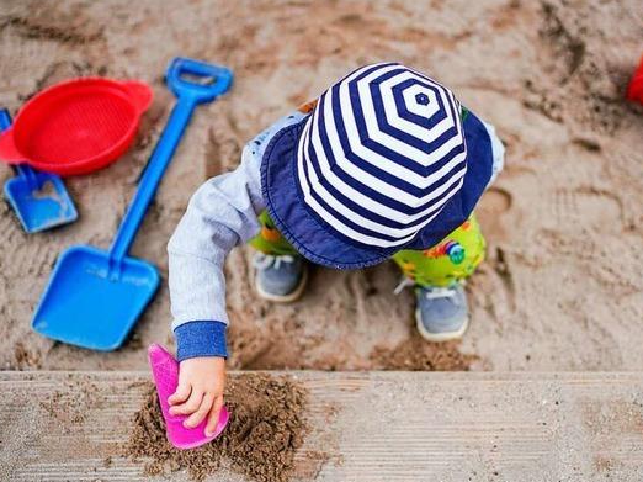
Prompt: The blue plastic shovel located at x=112, y=275 is how far from the camera (m)?
Response: 1.50 m

Prompt: The red plastic bowl located at x=75, y=126 is how far from the camera (m)?
Response: 1.59 m

Prompt: The striped bucket hat located at x=377, y=169 is how far from the camera (m)?
Response: 1.11 m

Prompt: The pile of sand located at x=242, y=438 is how far from the camera (m)?
Response: 1.26 m

Prompt: The shirt sleeve located at x=212, y=245 is how far from the camera (m)?
Response: 1.24 m

Prompt: Determine whether the blue plastic shovel located at x=112, y=275 or the pile of sand located at x=242, y=438 is larger by longest dimension.
Response: the blue plastic shovel

Prompt: Tell me the width of the striped bucket hat located at x=377, y=169 in the real world. Report lengths in m.
Response: 0.23 m

